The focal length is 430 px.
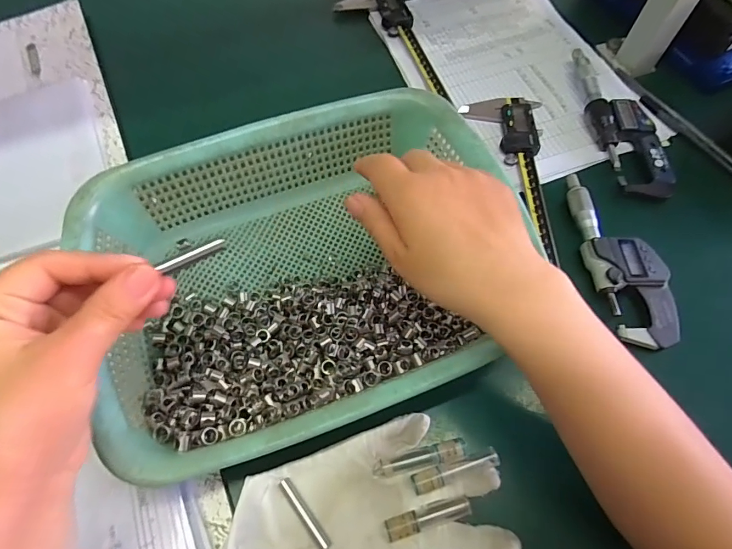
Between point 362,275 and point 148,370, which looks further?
point 362,275

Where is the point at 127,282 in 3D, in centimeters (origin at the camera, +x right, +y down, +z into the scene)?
(-11.1, 0.4, 20.0)

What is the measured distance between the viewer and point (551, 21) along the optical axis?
0.496m

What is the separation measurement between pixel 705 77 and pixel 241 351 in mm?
515

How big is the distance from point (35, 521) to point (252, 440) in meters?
0.098

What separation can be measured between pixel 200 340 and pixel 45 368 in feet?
0.484

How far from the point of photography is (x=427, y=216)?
0.235 metres

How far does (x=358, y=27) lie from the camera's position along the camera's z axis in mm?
515

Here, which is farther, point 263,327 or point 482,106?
point 482,106

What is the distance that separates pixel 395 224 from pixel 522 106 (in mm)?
268

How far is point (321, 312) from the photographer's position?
0.322 m

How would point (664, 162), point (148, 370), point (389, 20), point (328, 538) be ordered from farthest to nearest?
1. point (389, 20)
2. point (664, 162)
3. point (148, 370)
4. point (328, 538)

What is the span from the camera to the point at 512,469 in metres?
0.338

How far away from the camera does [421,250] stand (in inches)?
9.30

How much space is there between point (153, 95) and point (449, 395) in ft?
1.556

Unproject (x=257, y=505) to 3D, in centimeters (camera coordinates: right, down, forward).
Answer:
(-7.2, 15.2, 28.5)

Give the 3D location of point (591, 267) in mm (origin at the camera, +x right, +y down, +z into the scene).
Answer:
(185, -6, 353)

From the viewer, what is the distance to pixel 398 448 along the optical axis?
29.9cm

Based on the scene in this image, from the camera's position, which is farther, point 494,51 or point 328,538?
point 494,51

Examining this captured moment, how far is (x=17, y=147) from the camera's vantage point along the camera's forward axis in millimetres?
426

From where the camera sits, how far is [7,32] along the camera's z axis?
495 mm

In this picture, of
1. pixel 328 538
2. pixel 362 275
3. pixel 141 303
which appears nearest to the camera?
pixel 141 303

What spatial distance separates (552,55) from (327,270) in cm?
34.8
